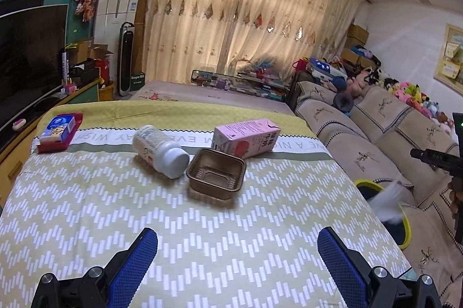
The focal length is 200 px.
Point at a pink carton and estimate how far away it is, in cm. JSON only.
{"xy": [247, 138], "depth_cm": 30.1}
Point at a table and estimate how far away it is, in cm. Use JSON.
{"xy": [205, 254], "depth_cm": 19.8}
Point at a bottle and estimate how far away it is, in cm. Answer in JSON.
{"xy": [160, 151], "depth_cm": 24.9}
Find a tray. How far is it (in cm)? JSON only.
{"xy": [216, 174], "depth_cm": 28.9}
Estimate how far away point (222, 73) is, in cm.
263.1
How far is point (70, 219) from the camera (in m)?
0.17
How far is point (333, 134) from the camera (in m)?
1.47
